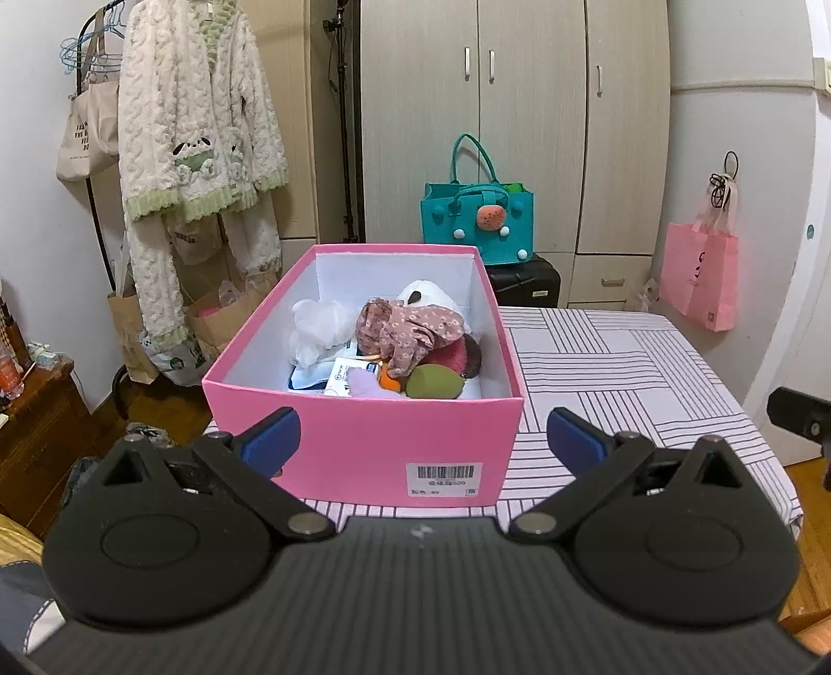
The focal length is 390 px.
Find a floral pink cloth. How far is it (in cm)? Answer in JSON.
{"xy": [396, 331], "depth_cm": 33.3}
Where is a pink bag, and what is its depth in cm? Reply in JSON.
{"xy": [699, 272], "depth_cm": 88.2}
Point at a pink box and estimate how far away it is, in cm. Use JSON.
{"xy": [359, 446], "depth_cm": 22.5}
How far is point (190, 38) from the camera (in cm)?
60.2
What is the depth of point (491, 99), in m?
0.966
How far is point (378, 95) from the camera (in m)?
0.942
